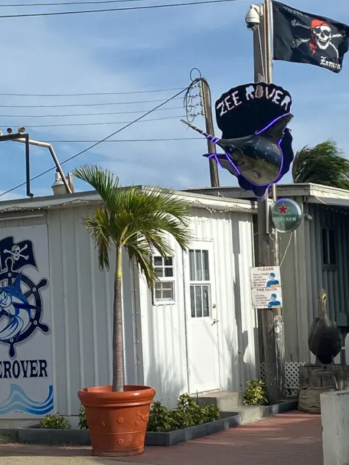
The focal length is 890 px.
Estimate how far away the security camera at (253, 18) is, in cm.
1391.4
